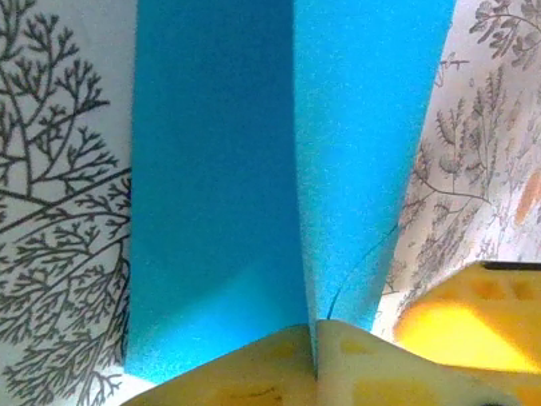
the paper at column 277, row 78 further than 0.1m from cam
no

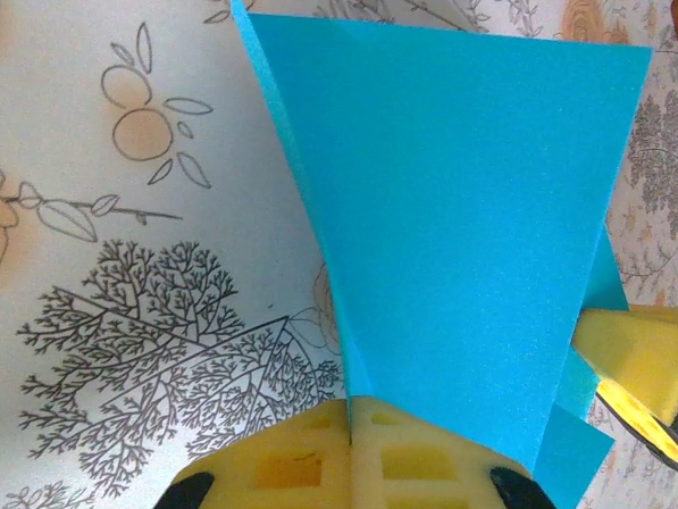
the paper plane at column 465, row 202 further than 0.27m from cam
no

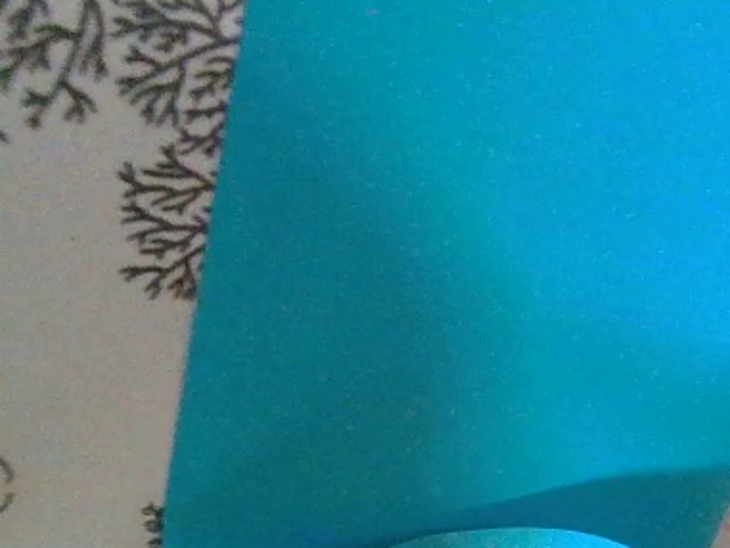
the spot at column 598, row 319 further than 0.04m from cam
yes

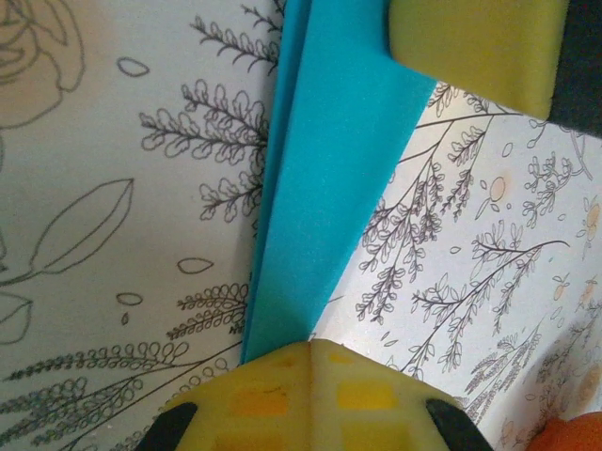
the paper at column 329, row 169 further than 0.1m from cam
no

